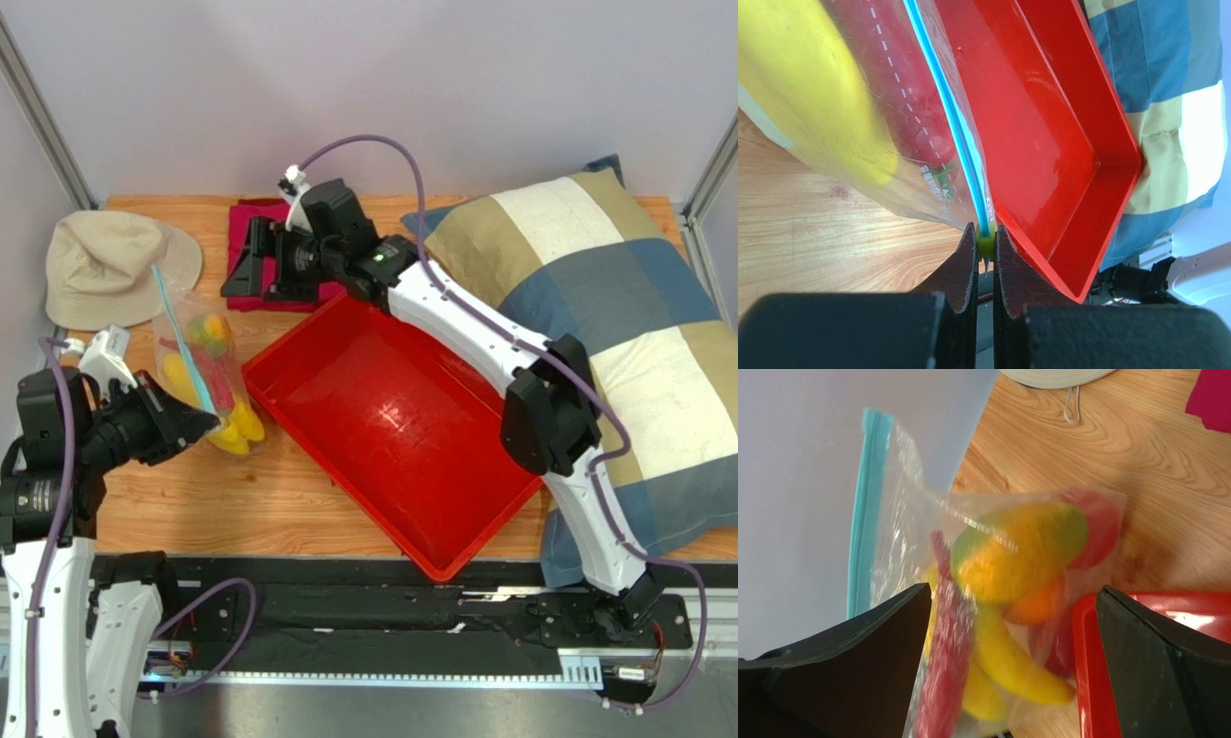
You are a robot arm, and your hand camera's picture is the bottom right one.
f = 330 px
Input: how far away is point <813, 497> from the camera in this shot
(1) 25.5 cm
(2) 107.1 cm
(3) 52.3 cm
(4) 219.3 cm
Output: (3) 52.3 cm
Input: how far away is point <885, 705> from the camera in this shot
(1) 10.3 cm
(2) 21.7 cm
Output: (1) 10.3 cm
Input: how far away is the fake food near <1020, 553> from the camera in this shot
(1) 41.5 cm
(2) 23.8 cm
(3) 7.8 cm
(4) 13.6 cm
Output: (2) 23.8 cm
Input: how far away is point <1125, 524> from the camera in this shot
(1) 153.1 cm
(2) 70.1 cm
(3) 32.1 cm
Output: (3) 32.1 cm
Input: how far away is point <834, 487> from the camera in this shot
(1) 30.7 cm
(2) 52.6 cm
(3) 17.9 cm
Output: (2) 52.6 cm
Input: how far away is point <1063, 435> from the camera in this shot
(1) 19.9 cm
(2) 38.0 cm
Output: (2) 38.0 cm
